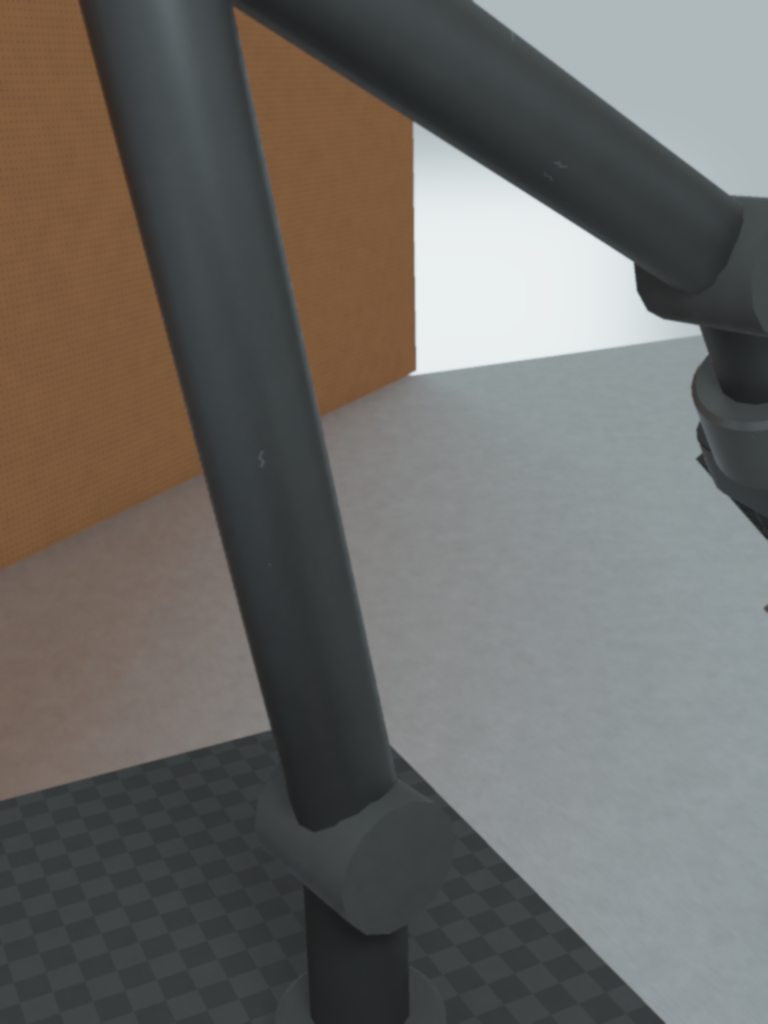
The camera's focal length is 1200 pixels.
Who's closer to the camera, the spot at pixel (683, 581) or the spot at pixel (235, 293)?
The spot at pixel (235, 293).
Report the depth value at the spot at pixel (314, 418). Use inches. Round it.
17 in.
the spot at pixel (376, 571) or the spot at pixel (351, 932) nearer to camera
The spot at pixel (351, 932).
Quick one: the spot at pixel (188, 10) or the spot at pixel (370, 946), which is farther out from the camera?
The spot at pixel (370, 946).
